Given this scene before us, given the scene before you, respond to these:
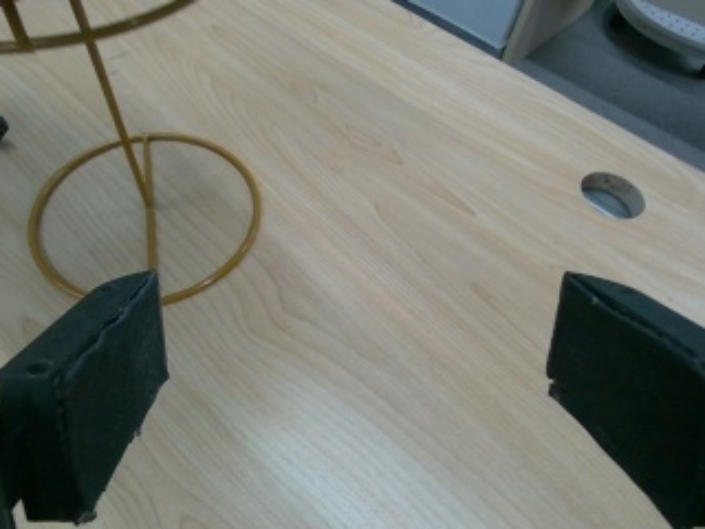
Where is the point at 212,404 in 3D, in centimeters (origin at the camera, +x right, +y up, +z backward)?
(-7.9, -7.8, -26.3)

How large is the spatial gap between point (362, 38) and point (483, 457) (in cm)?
40.1

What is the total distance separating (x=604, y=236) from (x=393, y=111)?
197mm

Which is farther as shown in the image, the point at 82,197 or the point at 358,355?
the point at 82,197

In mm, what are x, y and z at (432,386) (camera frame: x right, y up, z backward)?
(46, -72, -285)

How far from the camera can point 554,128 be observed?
0.43 metres

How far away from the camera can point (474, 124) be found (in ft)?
1.40

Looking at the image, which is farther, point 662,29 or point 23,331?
point 662,29

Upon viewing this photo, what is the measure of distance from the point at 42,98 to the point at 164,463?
12.92 inches

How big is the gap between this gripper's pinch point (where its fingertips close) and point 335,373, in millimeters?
179

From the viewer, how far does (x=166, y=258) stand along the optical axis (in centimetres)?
31.0

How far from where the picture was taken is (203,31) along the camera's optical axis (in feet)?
1.52

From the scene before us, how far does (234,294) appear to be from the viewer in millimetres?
302

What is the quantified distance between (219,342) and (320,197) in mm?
134

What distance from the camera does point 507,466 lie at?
0.27 m

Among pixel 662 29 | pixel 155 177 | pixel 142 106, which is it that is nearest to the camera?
pixel 155 177

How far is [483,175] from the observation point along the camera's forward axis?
391mm

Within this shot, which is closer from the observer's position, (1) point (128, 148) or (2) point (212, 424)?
(2) point (212, 424)

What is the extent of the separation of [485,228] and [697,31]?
167.0 cm

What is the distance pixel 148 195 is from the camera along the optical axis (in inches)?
13.28

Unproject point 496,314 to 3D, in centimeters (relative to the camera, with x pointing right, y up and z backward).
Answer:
(9.3, -3.2, -31.9)

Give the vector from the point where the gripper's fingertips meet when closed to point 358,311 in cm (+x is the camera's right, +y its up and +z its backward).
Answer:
(0.3, -2.4, -19.4)

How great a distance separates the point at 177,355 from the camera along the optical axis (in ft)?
0.90

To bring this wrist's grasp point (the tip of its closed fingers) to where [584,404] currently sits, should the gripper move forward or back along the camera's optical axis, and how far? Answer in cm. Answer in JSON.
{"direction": "back", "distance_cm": 2.3}

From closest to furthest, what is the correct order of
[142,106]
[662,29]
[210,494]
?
[210,494] → [142,106] → [662,29]

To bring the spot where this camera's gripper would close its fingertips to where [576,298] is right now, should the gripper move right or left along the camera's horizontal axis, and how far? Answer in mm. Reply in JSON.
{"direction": "right", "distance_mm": 41}

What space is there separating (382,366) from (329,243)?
3.74 inches
